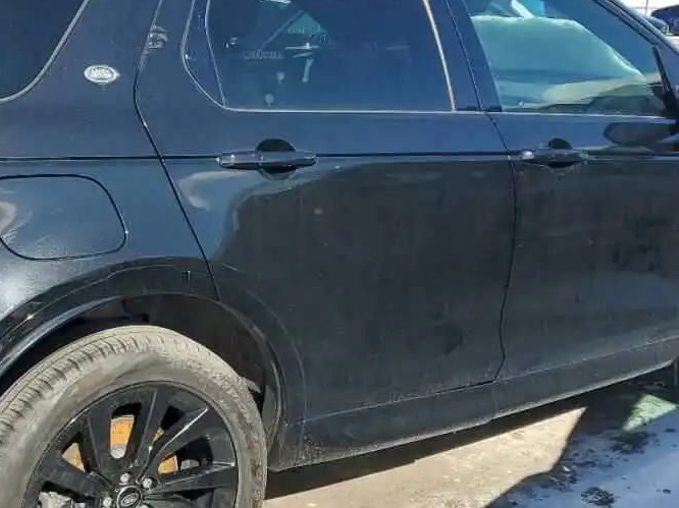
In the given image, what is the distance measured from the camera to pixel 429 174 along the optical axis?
2.80 meters

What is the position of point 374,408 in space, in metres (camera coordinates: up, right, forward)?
(-0.47, 0.10, 2.87)

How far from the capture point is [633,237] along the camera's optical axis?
3.43 metres

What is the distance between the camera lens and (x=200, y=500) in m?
2.57

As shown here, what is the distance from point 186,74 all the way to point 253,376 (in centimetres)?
92

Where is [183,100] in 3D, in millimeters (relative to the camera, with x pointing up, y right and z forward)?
(403, -409, 2370)

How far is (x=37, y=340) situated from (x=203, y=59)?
2.85ft

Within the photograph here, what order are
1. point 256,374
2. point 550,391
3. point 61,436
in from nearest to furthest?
point 61,436
point 256,374
point 550,391

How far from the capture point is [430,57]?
2.91 meters

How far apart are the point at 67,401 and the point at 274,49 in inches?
44.8

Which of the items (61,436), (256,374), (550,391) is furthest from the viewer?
(550,391)

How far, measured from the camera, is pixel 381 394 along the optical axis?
2866 mm

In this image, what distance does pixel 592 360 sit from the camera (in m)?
3.48

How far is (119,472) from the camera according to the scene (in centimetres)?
237

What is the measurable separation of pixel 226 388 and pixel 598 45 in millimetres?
2005

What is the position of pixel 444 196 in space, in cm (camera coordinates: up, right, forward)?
(17, 31, 283)

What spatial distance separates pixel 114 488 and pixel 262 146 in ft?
3.22

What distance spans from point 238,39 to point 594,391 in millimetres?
2753

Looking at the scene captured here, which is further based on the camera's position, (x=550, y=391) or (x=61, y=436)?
(x=550, y=391)

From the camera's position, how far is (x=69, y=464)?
89.9 inches

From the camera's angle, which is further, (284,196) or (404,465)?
(404,465)

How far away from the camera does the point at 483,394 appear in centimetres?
315

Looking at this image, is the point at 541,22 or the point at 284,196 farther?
the point at 541,22
